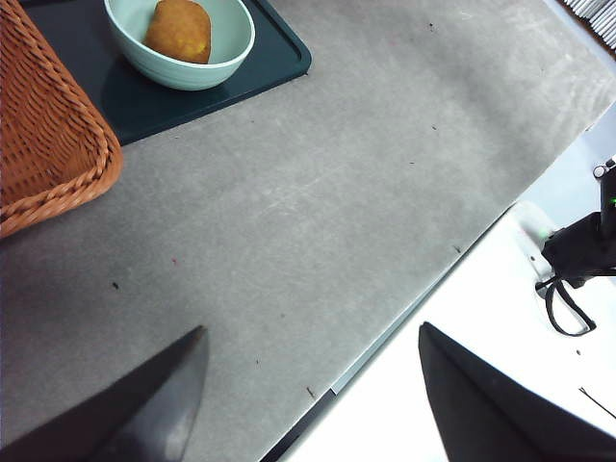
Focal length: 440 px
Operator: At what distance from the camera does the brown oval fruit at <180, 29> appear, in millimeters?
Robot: 364 mm
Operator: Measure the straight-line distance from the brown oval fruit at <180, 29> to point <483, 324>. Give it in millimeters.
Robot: 377 mm
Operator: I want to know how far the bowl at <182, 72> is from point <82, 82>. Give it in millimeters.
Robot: 86 mm
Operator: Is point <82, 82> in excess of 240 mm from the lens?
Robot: yes
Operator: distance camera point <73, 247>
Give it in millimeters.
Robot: 304 mm
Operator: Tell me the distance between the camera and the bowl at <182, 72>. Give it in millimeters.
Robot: 350 mm
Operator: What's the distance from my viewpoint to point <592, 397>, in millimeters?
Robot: 428 mm
